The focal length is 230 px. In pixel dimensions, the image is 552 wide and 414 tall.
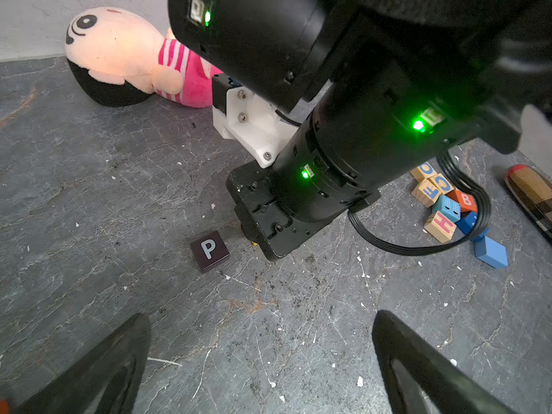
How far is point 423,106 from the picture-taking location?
81 millimetres

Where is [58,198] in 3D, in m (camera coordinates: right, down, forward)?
(-0.223, -0.009, 0.224)

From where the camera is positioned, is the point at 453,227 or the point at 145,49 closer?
the point at 145,49

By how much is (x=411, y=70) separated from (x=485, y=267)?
368 mm

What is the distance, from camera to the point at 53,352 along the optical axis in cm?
17.5

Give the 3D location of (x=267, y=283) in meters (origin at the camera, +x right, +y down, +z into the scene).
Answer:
(-0.010, 0.073, 0.244)

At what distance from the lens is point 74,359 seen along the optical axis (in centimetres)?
17.6

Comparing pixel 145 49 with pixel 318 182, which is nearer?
pixel 318 182

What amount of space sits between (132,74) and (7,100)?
0.158m

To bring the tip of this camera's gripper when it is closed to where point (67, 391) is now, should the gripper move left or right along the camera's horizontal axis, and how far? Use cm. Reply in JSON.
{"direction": "left", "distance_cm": 4.7}

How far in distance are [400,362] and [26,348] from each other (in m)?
0.256

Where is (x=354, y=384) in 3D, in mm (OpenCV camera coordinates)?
(72, 153, 225)

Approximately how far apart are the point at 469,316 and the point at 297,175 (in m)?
0.298

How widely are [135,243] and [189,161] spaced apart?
11.1 centimetres

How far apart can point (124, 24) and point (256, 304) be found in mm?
313

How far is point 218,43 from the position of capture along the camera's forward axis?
0.281ft

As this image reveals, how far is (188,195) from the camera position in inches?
10.40

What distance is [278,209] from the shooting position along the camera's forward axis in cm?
16.2

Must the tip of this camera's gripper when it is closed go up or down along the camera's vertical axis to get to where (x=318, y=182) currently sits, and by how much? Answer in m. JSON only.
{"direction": "up", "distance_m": 0.060}

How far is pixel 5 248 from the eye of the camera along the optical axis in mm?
194

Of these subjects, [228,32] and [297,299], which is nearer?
[228,32]

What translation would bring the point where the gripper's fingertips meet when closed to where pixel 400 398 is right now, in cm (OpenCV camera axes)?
(4.8, 1.5, -1.2)

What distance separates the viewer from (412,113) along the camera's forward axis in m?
0.085

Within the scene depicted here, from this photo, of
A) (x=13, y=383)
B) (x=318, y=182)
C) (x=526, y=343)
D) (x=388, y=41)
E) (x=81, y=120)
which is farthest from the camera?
(x=526, y=343)

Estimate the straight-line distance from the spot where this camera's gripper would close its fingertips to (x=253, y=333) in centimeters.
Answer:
13.9

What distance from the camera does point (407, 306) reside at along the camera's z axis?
0.904ft

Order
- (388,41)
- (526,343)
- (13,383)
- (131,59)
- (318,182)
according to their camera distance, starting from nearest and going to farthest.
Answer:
(388,41), (318,182), (13,383), (131,59), (526,343)
